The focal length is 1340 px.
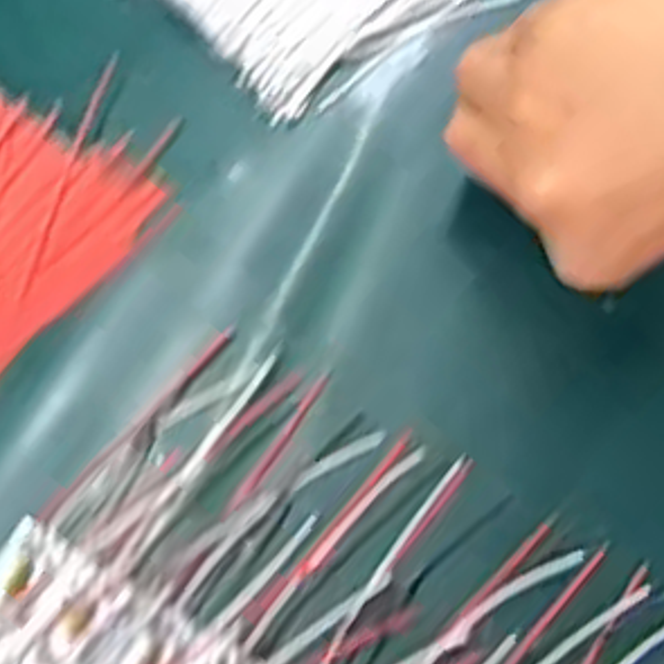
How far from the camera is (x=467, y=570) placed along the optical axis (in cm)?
39.8

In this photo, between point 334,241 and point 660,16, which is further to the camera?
point 334,241

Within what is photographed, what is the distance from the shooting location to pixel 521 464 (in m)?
0.405

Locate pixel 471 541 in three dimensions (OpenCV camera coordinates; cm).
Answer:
(4.1, 6.2, 40.0)

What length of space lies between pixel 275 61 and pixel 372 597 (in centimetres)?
17.4

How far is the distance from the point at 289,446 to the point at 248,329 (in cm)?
4.1

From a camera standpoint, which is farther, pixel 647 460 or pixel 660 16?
pixel 647 460

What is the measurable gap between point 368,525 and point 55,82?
17.4 cm

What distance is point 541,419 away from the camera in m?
0.409

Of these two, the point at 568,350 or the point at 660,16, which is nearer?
the point at 660,16

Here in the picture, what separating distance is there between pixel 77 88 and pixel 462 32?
0.128 metres

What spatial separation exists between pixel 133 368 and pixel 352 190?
0.292ft

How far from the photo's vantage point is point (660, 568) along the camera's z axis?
0.397 meters

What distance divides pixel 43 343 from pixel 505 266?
14.5cm

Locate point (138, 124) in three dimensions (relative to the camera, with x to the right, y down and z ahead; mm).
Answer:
(-62, -67, 432)

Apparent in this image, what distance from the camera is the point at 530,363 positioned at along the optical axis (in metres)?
0.412

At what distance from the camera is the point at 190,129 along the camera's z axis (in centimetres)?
43.4

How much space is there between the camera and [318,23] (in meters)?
0.440

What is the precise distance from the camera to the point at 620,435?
16.07 inches

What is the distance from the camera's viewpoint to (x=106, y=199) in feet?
1.397

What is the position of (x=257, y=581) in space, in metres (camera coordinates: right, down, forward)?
(-0.022, 0.073, 0.402)
